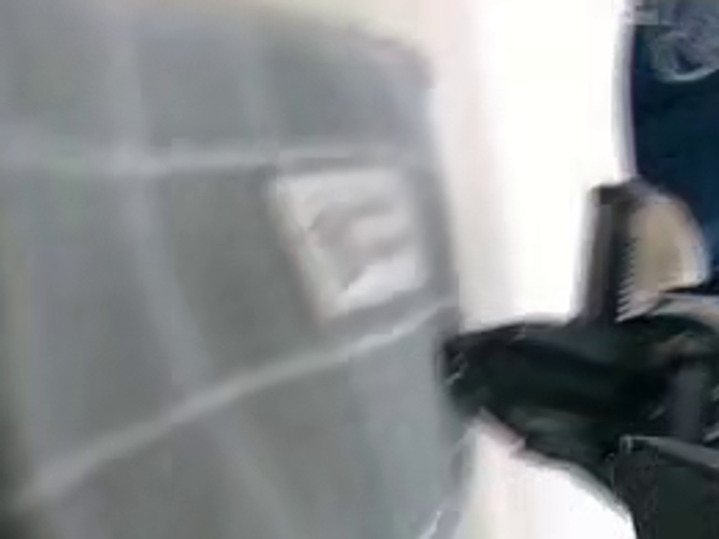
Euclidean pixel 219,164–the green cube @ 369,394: not in this picture
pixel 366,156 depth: 240 mm
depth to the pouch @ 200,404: 141 mm
